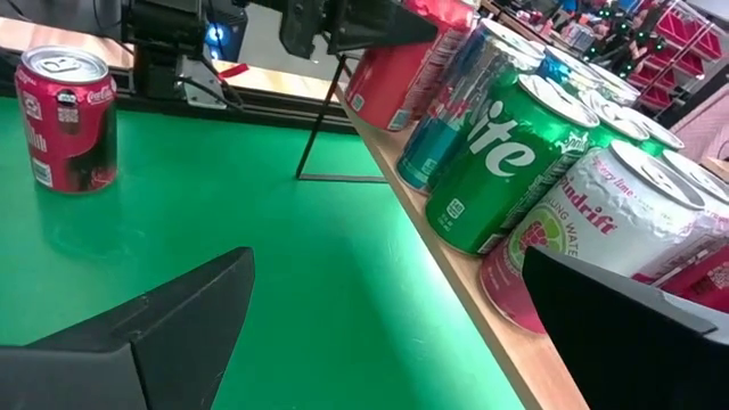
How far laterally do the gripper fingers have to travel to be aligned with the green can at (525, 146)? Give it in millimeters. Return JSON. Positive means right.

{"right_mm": 84}

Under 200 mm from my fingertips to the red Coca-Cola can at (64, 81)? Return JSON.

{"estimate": false}

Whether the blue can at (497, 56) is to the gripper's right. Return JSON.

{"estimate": true}

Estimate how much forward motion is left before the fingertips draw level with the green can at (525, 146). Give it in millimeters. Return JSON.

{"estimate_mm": 116}

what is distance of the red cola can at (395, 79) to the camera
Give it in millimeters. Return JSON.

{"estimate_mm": 293}

